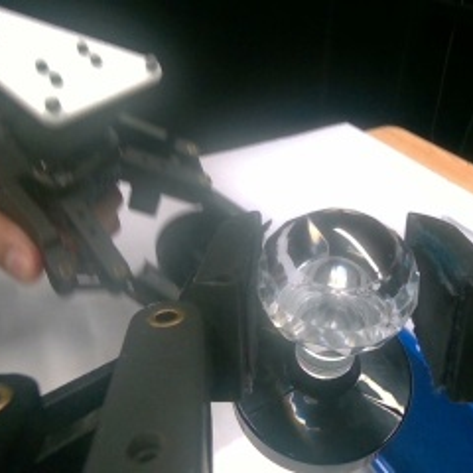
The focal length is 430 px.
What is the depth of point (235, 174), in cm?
50.5
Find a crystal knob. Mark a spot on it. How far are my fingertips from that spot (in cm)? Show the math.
Where the fingertips would meet: at (332, 269), depth ≈ 11.2 cm
Crystal knob: at (337, 270), depth ≈ 8.4 cm
Ahead = object depth − fingertip depth = 8.4 − 11.2 = -2.8 cm
Right of the fingertips ≈ -0.1 cm
Down from the fingertips ≈ -0.2 cm
Straight-line distance = √(ahead² + right² + down²) = √((-2.8)² + (-0.1)² + (-0.2)²) = 2.8 cm
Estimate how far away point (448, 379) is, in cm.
8.4
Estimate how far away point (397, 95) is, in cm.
150.3
